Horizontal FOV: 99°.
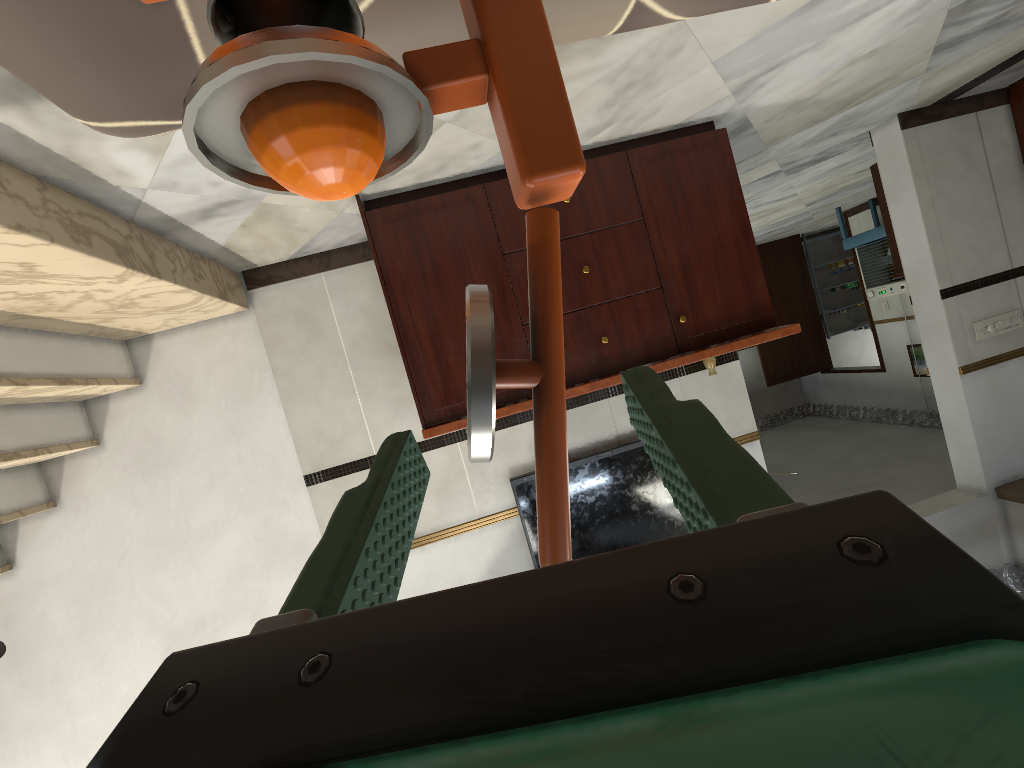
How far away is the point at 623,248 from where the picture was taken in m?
1.65

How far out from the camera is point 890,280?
16.157 ft

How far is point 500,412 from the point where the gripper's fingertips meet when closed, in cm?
141.6

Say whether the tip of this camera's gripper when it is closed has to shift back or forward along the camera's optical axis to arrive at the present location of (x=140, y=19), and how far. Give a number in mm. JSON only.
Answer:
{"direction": "forward", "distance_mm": 156}

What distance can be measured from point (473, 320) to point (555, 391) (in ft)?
0.20

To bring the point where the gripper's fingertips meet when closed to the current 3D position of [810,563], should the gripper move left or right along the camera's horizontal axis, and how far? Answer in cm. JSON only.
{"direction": "right", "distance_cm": 3.3}

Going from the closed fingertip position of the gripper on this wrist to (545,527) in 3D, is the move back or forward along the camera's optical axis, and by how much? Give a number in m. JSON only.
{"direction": "forward", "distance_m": 0.075}

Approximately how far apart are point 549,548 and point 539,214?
6.80 inches

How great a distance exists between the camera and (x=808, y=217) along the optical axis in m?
4.97

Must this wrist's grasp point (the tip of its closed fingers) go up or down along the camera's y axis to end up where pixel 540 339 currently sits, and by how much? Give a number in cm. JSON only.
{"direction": "up", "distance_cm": 3.7}

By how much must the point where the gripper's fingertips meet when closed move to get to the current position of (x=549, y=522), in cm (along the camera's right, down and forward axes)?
(1.6, 5.8, 7.4)

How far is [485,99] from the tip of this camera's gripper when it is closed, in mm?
188

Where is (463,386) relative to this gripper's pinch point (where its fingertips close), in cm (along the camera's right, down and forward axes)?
(-17.9, -0.5, 143.3)

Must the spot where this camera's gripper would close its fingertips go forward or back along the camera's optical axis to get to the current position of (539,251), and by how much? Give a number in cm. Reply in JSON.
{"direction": "forward", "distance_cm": 7.2}

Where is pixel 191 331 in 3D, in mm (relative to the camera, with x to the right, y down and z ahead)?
(-1415, -232, 1924)

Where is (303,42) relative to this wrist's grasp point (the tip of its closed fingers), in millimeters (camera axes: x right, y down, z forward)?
(-83, -145, 14)

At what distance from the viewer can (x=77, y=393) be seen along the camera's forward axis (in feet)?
5.60

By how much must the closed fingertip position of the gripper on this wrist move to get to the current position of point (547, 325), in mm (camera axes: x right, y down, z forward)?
(15, -44, 72)

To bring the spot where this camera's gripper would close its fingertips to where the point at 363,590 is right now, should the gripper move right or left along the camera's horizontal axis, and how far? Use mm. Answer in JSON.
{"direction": "left", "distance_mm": 36}

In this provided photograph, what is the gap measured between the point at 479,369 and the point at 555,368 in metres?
0.06
